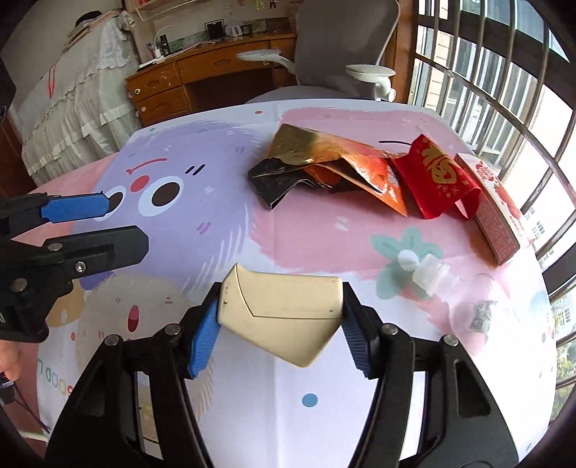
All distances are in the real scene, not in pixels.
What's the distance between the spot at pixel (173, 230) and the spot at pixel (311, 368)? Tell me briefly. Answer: My estimate is 7.0 inches.
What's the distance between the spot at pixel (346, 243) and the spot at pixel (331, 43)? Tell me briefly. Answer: My estimate is 36.1 inches.
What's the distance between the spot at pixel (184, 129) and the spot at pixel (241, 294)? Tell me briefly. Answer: My estimate is 14.0 inches.
